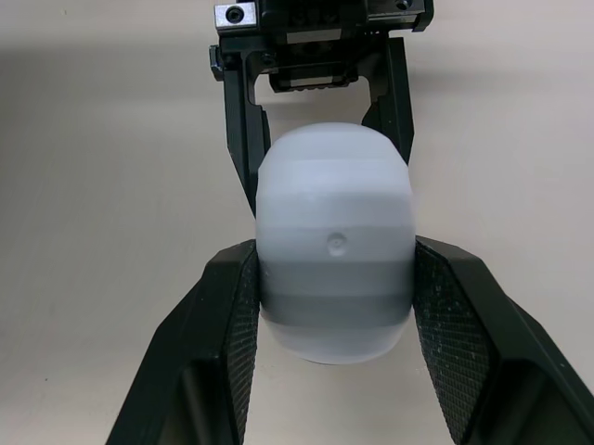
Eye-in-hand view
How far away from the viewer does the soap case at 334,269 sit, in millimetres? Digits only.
85
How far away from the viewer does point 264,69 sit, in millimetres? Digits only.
149
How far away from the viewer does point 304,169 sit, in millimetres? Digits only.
88
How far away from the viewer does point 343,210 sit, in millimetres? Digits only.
84
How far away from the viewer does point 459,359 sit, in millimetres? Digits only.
67
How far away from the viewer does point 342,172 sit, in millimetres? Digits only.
86
